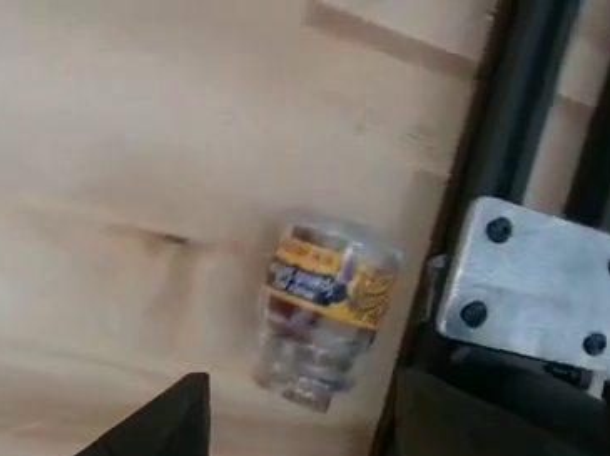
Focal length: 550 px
What's the hand-relative offset to the black rail @ 510,167?

3.2 inches to the right / 1.3 inches up / 4.0 inches forward

